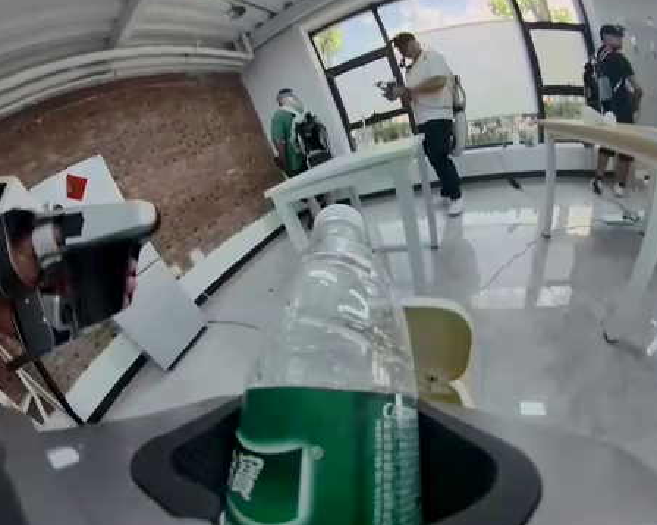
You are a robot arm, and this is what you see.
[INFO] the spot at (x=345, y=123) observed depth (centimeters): 287
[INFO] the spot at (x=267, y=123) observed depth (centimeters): 294
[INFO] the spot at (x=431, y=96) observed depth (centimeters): 150
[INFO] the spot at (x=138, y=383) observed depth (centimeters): 118
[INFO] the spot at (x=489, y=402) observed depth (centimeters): 57
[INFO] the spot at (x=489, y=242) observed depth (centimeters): 131
